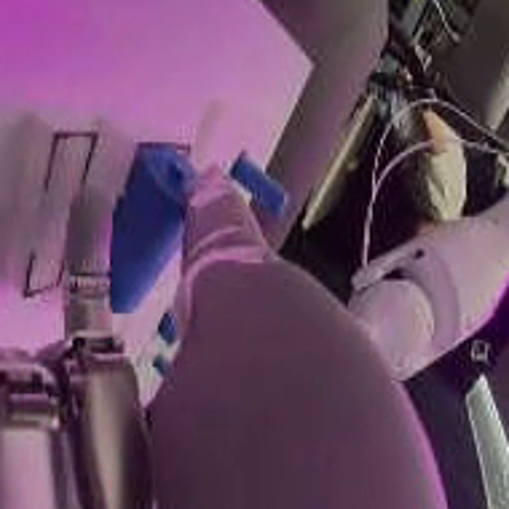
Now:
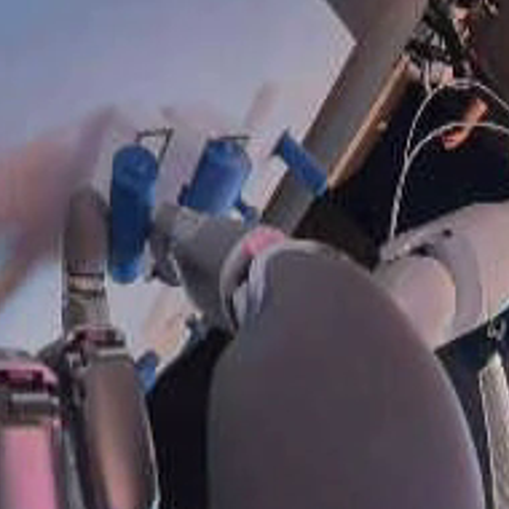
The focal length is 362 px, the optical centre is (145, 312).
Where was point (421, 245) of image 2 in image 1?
[395, 268]
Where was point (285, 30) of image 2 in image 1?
[231, 46]
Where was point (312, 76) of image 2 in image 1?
[267, 99]
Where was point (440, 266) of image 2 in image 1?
[415, 287]
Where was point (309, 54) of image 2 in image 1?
[262, 75]
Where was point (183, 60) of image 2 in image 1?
[118, 71]
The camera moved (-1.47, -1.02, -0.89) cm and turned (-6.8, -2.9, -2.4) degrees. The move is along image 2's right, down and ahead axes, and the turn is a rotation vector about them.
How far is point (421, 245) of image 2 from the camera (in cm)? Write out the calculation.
Match in image 1: (395, 268)
Lens distortion: too large to triangulate
Depth ≈ 33.8 cm
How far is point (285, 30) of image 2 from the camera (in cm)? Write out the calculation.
Match in image 1: (231, 46)
Lens distortion: too large to triangulate
Depth ≈ 15.8 cm
